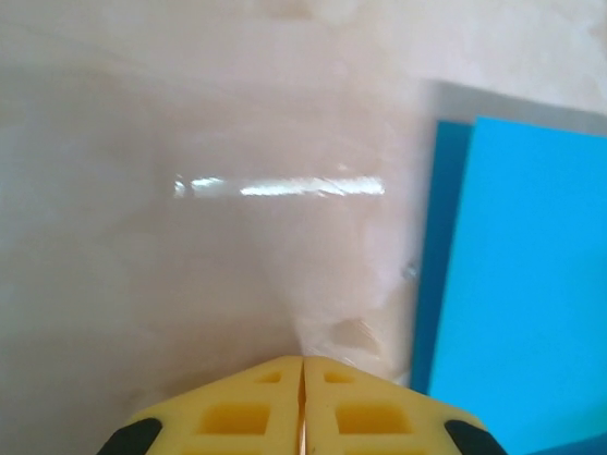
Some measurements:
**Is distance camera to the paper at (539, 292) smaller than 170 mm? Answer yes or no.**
Yes

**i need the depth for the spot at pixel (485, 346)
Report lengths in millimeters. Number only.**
118

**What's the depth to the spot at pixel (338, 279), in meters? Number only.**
0.096

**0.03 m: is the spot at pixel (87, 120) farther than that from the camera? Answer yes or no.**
Yes

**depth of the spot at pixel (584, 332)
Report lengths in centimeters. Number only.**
13.8

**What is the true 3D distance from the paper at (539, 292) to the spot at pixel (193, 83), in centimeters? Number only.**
11.1

